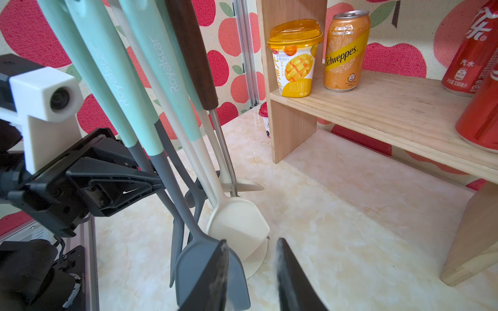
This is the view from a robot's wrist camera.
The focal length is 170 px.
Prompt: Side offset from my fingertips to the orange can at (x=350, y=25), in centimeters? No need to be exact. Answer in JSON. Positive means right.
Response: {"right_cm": 16}

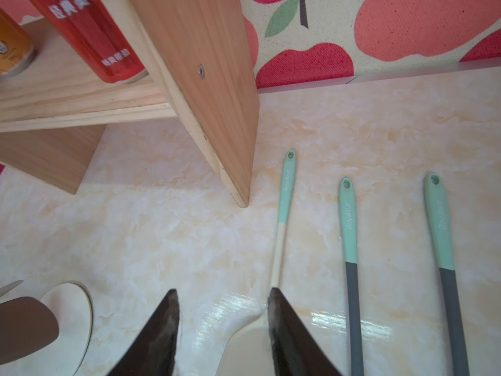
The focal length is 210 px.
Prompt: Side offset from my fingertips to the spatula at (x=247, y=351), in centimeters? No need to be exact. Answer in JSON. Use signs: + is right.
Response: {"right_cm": 3}

